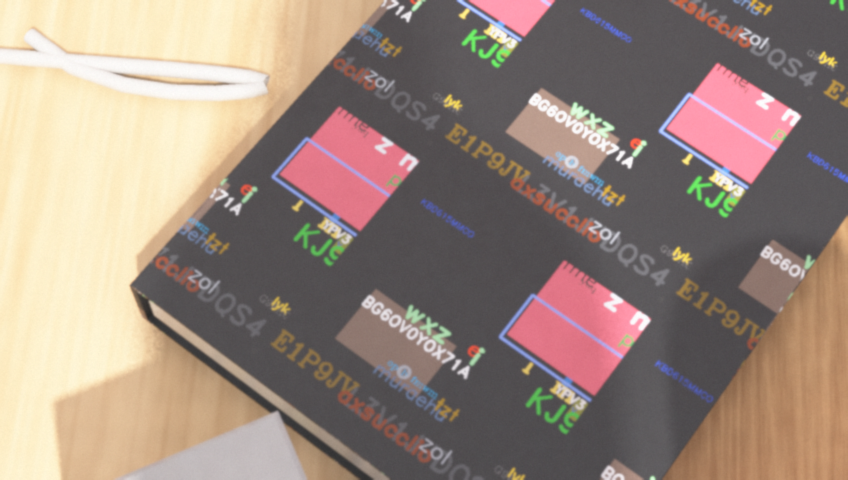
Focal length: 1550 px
The spot at pixel (740, 27) is how far from the camera (centimeters)? Round it. Answer: I'd estimate 39 centimeters.
What's the range from the camera to the spot at pixel (224, 217) (centimeters)? Round it. Answer: The spot at pixel (224, 217) sits about 37 centimeters away.
From this vantage point, how far off is the spot at pixel (785, 136) (centimeters)? Round it. Answer: It's 38 centimeters away.
So how far away from us is the spot at pixel (659, 371) in this picture (centimeters)? Round it. Answer: About 35 centimeters.
What's the distance from my viewpoint to the spot at pixel (363, 78) (centimeters)? Round it. Answer: I'd estimate 38 centimeters.
distance camera the spot at pixel (391, 328)
Measure in centimeters. Round it. Answer: It's about 36 centimeters away.
